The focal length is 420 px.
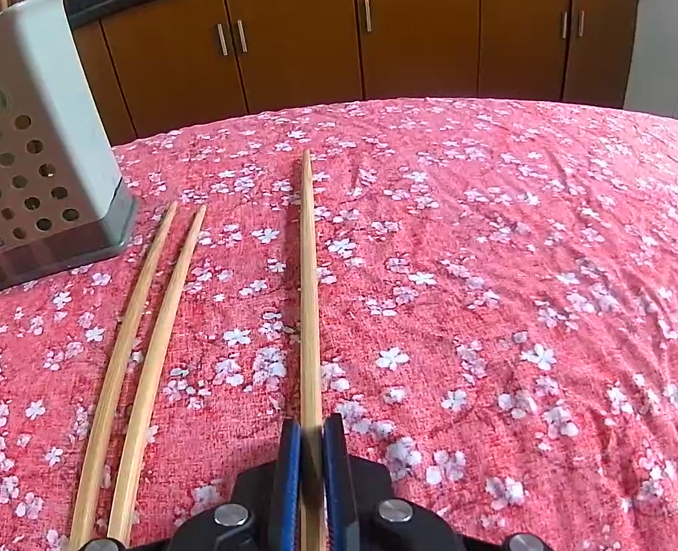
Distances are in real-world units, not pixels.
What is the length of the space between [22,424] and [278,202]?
16.6 centimetres

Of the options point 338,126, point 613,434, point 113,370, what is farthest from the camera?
point 338,126

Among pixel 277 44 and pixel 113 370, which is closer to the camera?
pixel 113 370

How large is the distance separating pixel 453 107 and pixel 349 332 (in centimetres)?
24.1

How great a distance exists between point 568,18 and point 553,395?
161.6cm

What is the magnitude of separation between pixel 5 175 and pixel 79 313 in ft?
0.268

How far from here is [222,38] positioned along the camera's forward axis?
1.088 m

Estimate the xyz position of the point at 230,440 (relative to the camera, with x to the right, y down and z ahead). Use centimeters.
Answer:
(-3.5, 5.2, 12.5)

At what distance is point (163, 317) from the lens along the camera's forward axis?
0.161 m

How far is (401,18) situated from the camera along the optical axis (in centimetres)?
113.8

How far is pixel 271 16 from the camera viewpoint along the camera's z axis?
3.522ft

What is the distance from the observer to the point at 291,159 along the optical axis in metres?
0.258

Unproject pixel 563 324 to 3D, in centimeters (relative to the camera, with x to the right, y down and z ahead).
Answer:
(8.9, 1.7, 15.0)

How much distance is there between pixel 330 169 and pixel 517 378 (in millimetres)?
162

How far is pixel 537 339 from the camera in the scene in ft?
0.479

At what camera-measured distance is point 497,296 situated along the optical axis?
16.4 cm

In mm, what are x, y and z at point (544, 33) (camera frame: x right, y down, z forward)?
(733, -881, 1197)

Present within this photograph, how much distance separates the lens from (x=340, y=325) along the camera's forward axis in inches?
6.20

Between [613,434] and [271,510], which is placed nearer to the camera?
[271,510]

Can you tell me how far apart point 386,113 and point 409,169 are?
0.091 m

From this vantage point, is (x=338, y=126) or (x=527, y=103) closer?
(x=338, y=126)

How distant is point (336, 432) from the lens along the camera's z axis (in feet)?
0.344

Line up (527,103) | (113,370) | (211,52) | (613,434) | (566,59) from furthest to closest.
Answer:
(566,59)
(211,52)
(527,103)
(113,370)
(613,434)
